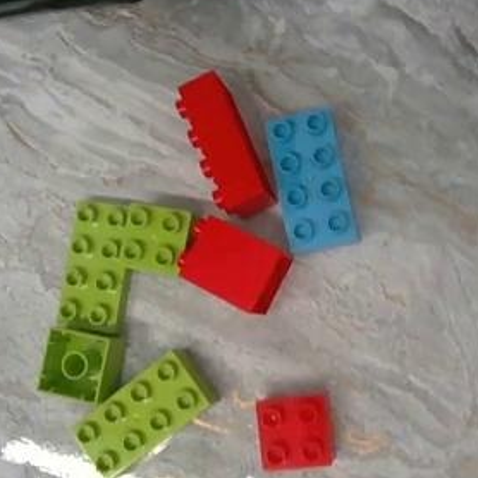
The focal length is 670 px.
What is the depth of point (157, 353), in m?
0.333
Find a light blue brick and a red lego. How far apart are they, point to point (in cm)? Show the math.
Light blue brick: pixel (317, 207), depth ≈ 30.8 cm
Red lego: pixel (205, 105), depth ≈ 31.0 cm
Offset in the image plane ≈ 7.0 cm
Depth offset = 31.0 - 30.8 = 0.2 cm
Distance = √(offset in the image plane² + depth offset²) = √(7.0² + 0.2²) = 7.0 cm
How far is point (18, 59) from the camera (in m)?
0.363
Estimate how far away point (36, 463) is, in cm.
33.7
